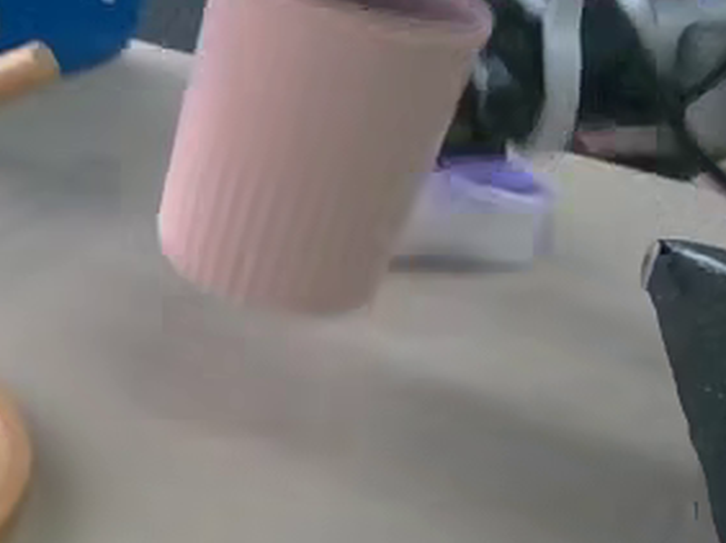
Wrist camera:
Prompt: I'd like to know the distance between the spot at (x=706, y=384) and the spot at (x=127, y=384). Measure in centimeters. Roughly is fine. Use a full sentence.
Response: Taking depth into account, the spot at (x=706, y=384) and the spot at (x=127, y=384) are 26 cm apart.

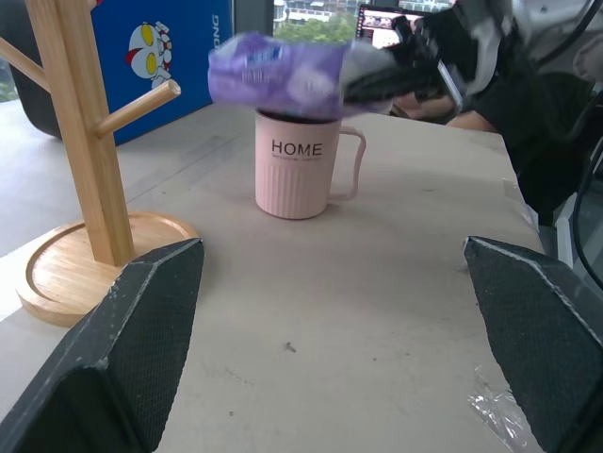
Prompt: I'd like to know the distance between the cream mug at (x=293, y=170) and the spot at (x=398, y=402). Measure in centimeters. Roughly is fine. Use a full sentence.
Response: Taking depth into account, the cream mug at (x=293, y=170) and the spot at (x=398, y=402) are 19 cm apart.

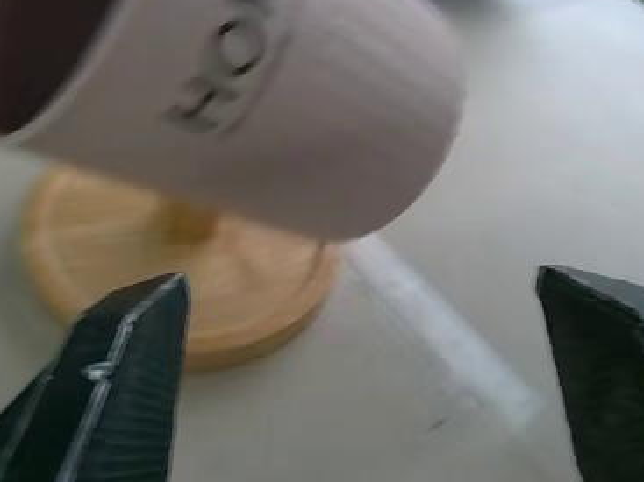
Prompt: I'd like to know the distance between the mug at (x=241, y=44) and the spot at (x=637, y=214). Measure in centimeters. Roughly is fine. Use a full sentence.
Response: Taking depth into account, the mug at (x=241, y=44) and the spot at (x=637, y=214) are 26 cm apart.

